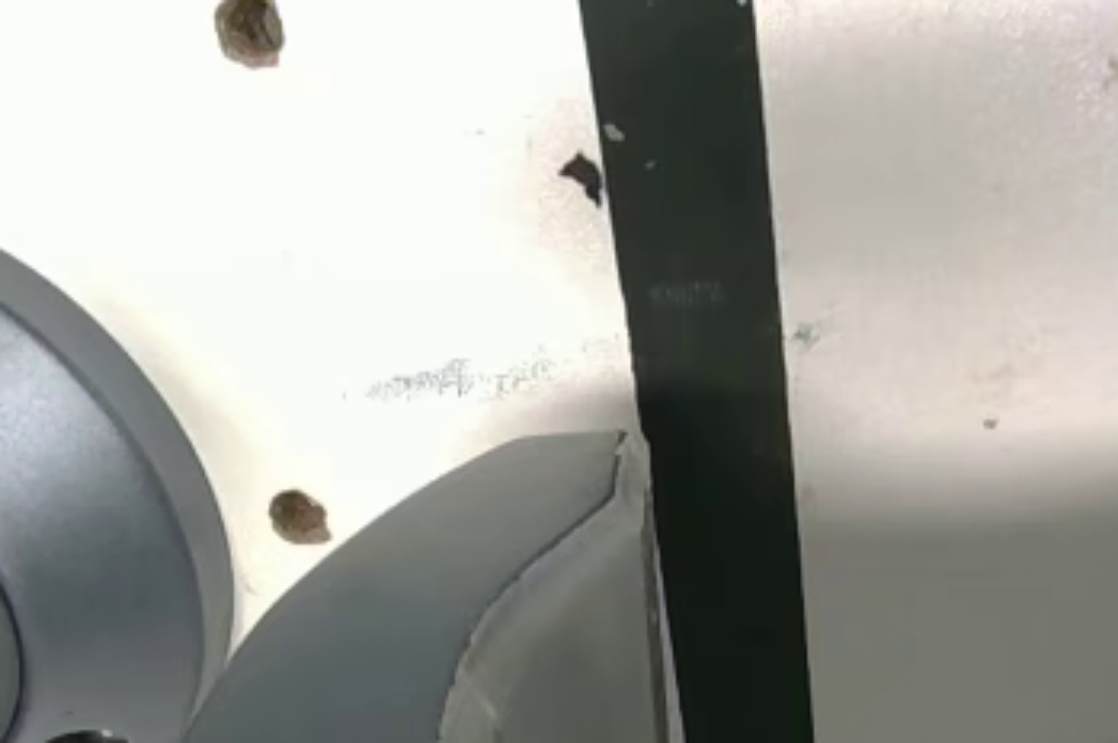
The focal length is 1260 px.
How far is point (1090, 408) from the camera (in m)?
0.162
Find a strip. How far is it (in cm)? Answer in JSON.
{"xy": [706, 401], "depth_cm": 16.7}
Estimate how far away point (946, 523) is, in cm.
17.2
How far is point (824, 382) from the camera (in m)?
0.164
